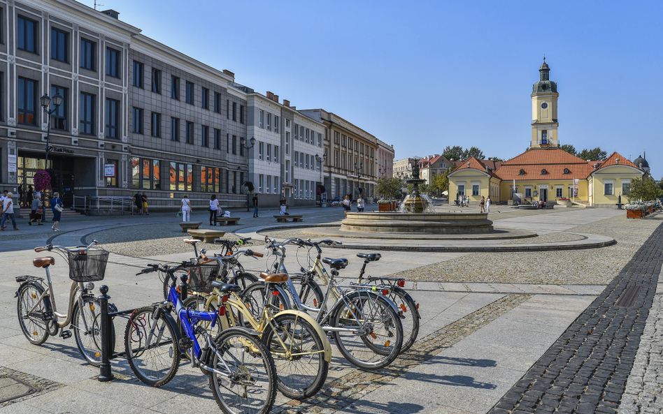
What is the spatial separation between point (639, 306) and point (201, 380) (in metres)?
6.71

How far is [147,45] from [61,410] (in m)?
39.4

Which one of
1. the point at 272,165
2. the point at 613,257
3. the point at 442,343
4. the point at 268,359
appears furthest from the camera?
the point at 272,165

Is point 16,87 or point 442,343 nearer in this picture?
point 442,343

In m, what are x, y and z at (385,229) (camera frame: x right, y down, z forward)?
(2.05, 0.84, 19.88)

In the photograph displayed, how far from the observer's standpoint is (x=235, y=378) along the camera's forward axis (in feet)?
12.3

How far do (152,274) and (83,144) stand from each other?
26369mm

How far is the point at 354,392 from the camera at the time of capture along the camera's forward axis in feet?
14.4

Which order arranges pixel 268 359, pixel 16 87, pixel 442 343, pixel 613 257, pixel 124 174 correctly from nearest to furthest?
pixel 268 359
pixel 442 343
pixel 613 257
pixel 16 87
pixel 124 174

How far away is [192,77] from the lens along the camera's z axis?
1773 inches

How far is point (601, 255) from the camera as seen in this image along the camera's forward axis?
15.1 metres

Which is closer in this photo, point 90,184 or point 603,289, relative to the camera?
point 603,289

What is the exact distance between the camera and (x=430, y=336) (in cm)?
614

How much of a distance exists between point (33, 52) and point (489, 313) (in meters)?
31.6

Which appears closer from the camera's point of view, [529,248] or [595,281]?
[595,281]

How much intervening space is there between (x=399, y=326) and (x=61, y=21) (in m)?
34.1

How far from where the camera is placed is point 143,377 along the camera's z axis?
452cm

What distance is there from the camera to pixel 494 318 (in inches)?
282

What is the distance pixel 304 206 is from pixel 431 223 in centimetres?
4858

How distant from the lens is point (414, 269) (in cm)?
1172

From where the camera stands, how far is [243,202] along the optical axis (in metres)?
53.5

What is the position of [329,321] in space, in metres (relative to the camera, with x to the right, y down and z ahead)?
(-0.02, 1.08, 4.97)

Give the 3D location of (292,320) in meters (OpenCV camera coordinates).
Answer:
(-0.30, 0.87, 4.02)
